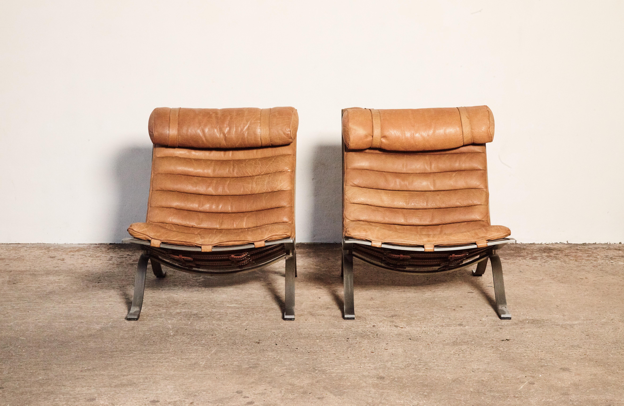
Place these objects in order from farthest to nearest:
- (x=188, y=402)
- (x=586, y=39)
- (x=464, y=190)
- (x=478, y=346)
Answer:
1. (x=586, y=39)
2. (x=464, y=190)
3. (x=478, y=346)
4. (x=188, y=402)

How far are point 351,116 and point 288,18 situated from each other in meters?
1.16

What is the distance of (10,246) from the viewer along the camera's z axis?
3.49 meters

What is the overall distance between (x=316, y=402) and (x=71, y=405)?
2.93 ft

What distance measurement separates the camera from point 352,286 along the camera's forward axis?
233cm

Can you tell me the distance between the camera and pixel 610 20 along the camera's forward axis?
321 centimetres

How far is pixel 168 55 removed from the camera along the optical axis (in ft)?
10.9

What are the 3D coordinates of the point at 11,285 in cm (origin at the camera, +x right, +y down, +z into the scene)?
(-182, 50, 273)

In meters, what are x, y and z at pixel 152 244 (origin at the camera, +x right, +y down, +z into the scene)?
(-0.75, 0.19, 2.11)

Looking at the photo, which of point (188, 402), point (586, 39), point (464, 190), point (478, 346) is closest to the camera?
point (188, 402)

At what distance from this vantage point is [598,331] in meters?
2.15

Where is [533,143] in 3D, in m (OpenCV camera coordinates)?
(1.66, -0.45, 3.38)

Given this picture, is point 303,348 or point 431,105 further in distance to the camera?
point 431,105

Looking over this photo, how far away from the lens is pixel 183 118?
264cm

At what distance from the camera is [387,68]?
3.31 m

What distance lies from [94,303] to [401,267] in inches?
66.4

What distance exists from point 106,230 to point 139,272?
137cm

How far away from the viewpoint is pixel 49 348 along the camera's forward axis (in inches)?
79.7

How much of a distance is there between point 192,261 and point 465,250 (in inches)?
52.1

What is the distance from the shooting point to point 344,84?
3.34 metres

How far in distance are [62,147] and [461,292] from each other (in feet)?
9.94

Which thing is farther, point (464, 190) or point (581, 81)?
point (581, 81)

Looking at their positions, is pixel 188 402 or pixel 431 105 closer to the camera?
pixel 188 402
